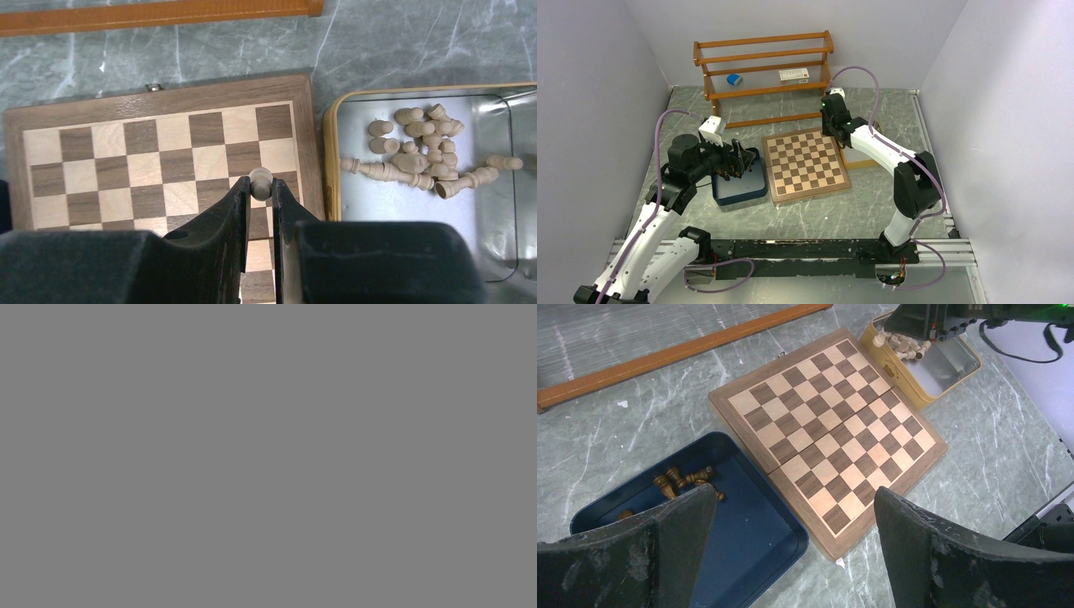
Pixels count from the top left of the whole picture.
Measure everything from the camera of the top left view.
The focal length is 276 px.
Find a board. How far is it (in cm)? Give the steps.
Pixel: (146, 158)
Edges: (9, 177), (316, 146)
Apparent size = √((316 − 9)² + (177 − 146)²) = 309 px
Physical size ≈ 28.7 cm
Distance = focal length × physical size ÷ apparent size = 276 × 28.7 ÷ 309 = 25.6 cm
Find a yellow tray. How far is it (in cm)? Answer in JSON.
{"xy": [329, 164], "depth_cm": 24.0}
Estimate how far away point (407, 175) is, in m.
0.252
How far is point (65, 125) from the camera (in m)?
0.253
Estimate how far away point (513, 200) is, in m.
0.264
